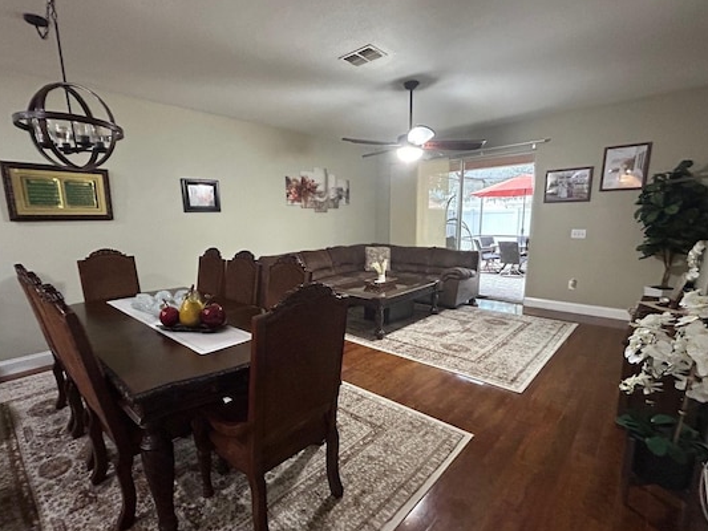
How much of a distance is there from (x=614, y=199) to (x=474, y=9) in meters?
3.44

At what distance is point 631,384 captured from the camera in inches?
63.8

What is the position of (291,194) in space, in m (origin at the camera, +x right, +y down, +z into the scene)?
(-0.97, -1.08, 5.27)

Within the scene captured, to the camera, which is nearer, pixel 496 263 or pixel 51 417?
pixel 51 417

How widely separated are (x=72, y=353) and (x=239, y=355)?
64 cm

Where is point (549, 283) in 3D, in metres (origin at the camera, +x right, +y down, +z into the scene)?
(2.83, 0.28, 5.02)

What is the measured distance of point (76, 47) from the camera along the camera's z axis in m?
2.52

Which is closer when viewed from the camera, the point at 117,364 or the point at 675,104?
the point at 117,364

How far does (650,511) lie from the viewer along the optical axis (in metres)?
1.56

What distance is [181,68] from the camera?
2944mm

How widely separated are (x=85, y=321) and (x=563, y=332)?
4.53m

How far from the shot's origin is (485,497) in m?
1.65

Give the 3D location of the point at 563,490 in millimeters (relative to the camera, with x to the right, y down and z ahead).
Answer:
(1059, 1144, 1692)

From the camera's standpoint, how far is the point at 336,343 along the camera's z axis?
4.71 ft

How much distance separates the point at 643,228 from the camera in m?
4.21

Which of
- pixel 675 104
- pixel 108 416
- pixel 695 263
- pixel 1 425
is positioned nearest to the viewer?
pixel 108 416

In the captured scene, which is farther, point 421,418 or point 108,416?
point 421,418

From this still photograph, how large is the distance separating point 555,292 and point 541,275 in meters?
0.31

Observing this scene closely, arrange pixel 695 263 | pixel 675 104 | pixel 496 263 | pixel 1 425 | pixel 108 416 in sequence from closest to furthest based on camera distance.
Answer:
pixel 108 416, pixel 1 425, pixel 695 263, pixel 675 104, pixel 496 263

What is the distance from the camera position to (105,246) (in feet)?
11.3

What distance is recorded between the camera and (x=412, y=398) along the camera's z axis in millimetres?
2547

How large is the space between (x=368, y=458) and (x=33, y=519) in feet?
5.37

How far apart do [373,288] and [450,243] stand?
8.94 ft
